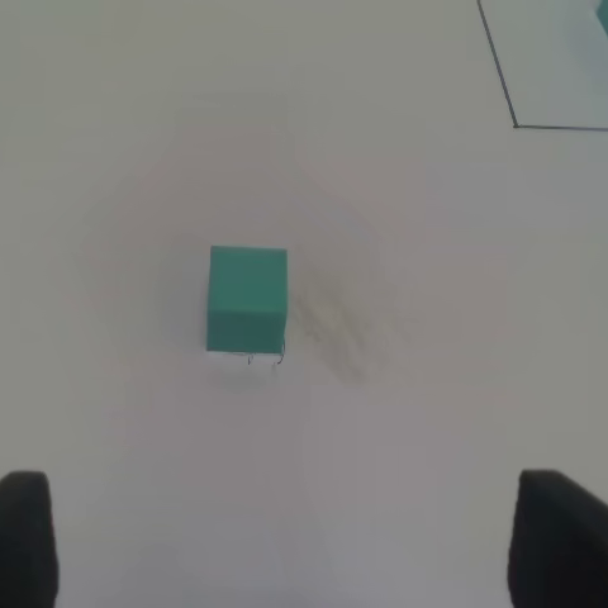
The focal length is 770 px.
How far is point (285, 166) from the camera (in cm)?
44.5
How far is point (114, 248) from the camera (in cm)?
40.9
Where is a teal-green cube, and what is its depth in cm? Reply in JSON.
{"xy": [247, 298], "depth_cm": 34.1}
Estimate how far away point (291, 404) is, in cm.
36.1
